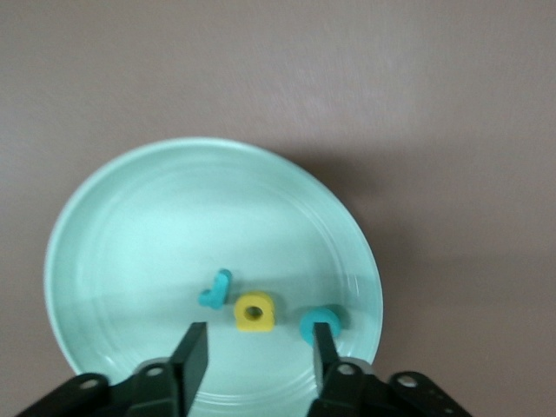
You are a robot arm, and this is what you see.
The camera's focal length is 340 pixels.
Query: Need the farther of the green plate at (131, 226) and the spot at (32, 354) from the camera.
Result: The spot at (32, 354).
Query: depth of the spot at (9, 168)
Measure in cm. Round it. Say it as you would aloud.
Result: Twenty-one centimetres.
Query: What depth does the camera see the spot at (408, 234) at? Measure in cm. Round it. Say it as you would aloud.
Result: Twenty centimetres.
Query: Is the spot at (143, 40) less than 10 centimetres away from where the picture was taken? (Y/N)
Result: N.
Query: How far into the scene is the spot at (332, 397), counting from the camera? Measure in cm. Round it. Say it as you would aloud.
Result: Nine centimetres.
